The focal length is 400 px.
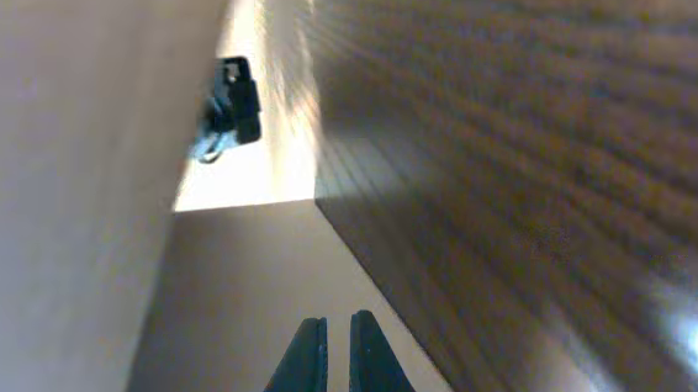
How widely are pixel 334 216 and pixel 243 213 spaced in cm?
6.2

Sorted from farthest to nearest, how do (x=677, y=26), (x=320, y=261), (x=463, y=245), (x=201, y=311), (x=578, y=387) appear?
1. (x=320, y=261)
2. (x=201, y=311)
3. (x=463, y=245)
4. (x=578, y=387)
5. (x=677, y=26)

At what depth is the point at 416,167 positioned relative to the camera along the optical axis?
0.430ft

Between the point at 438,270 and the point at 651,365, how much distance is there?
0.064 metres

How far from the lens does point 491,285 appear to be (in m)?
0.101

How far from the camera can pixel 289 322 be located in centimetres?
16.2

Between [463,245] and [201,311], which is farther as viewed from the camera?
[201,311]

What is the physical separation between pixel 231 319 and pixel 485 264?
0.347ft

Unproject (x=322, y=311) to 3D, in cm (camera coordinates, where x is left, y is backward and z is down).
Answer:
(1.2, -17.0, 4.9)

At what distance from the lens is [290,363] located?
6.9cm

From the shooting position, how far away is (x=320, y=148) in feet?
0.803

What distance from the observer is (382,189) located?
0.159 m

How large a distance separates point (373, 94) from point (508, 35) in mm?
77

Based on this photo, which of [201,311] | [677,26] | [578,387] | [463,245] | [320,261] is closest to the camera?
[677,26]

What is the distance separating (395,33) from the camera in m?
0.134

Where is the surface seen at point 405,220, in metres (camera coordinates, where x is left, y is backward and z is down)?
(-0.020, -0.144, 0.009)

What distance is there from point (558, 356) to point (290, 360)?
0.179 ft

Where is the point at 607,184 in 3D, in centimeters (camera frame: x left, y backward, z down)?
(-4.3, -6.8, -0.2)

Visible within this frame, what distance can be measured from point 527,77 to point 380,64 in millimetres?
75

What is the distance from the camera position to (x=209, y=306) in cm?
16.6

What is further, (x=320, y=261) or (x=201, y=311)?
(x=320, y=261)

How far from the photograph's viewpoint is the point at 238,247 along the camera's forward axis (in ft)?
0.702
